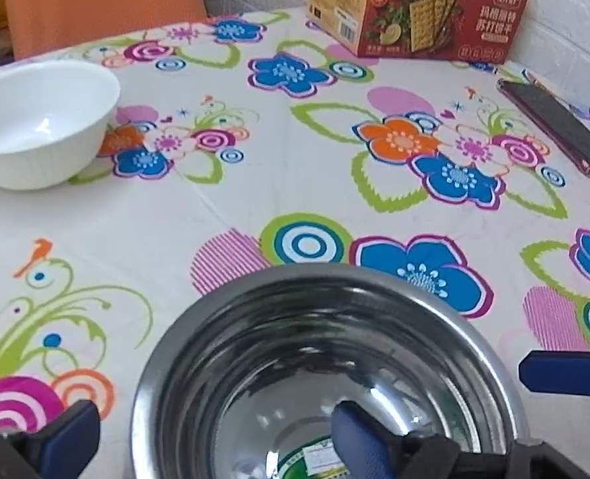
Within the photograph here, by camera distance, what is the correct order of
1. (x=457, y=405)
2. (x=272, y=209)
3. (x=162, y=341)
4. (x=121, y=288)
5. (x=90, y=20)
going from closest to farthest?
1. (x=162, y=341)
2. (x=457, y=405)
3. (x=121, y=288)
4. (x=272, y=209)
5. (x=90, y=20)

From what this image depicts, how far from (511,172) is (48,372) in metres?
0.36

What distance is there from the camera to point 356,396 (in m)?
0.21

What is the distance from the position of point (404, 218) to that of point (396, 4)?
0.879ft

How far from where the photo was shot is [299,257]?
0.896 ft

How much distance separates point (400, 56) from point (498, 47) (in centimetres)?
15.0

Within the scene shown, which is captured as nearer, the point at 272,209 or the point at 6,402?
the point at 6,402

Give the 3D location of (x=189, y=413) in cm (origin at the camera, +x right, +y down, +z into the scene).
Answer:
(-3.8, 6.3, 16.8)

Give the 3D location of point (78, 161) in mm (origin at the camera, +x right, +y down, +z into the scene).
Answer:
(-127, -49, 273)

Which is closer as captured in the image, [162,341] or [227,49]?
[162,341]

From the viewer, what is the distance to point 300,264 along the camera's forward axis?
20.3cm

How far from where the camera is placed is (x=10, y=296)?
221 millimetres

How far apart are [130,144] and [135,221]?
0.08m

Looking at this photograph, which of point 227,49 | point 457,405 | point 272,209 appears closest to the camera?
point 457,405

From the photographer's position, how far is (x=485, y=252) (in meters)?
0.30

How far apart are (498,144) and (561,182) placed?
0.218 ft

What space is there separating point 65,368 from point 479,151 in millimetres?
352

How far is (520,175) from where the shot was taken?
38.2 cm

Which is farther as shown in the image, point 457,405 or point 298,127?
point 298,127

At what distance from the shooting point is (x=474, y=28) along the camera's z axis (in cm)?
51.0

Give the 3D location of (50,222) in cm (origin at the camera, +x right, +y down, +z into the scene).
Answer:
(-14.1, -1.2, 26.2)

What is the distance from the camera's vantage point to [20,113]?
306mm

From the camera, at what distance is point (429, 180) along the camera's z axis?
348mm
